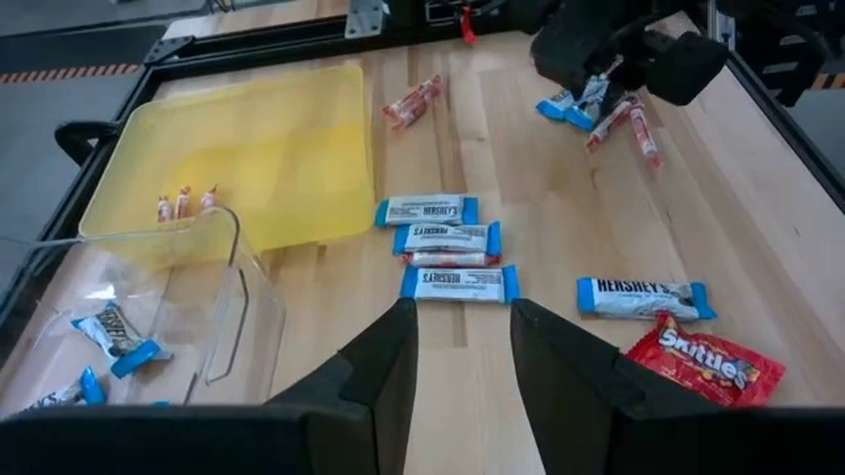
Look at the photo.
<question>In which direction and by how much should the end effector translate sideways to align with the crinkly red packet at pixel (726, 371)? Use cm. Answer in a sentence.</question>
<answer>Measured left/right from the fingertips, the crinkly red packet at pixel (726, 371) sits 18.7 centimetres right.</answer>
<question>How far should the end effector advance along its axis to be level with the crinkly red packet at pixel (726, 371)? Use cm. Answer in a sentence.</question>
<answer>Along the gripper's pointing direction, the crinkly red packet at pixel (726, 371) lies ahead of the fingertips by 13.6 centimetres.</answer>
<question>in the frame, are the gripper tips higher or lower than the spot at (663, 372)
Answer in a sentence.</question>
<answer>The gripper tips are higher in the frame.</answer>
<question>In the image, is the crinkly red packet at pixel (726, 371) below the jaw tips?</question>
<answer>Yes.</answer>
